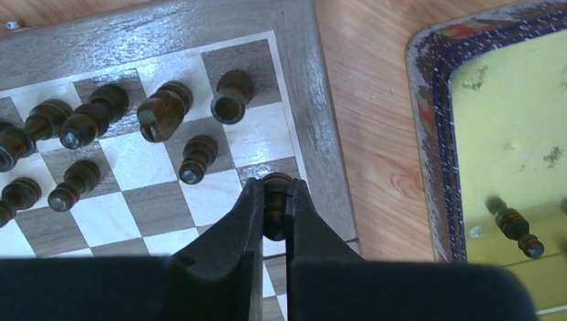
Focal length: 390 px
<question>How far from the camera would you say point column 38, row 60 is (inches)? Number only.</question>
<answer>6.9</answer>
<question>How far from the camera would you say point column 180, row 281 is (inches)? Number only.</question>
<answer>1.6</answer>
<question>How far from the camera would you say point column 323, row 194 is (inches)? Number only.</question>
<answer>8.2</answer>
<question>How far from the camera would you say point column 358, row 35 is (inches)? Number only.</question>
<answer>7.7</answer>
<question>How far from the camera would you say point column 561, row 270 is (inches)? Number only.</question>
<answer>9.8</answer>
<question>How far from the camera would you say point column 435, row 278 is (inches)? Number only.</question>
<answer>1.3</answer>
